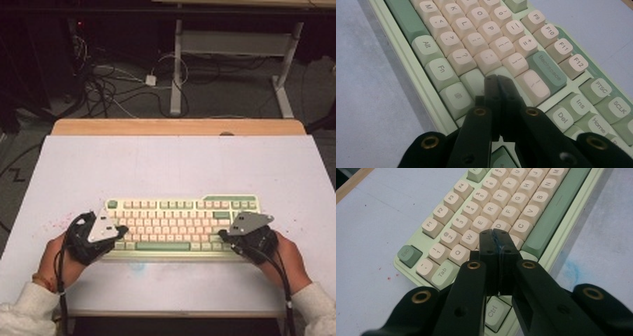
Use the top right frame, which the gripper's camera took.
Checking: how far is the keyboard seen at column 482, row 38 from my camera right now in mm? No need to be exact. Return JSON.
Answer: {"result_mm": 127}
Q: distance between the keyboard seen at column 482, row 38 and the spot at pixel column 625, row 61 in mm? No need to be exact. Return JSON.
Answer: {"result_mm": 216}
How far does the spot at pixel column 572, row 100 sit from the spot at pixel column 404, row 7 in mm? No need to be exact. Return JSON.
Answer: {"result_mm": 155}
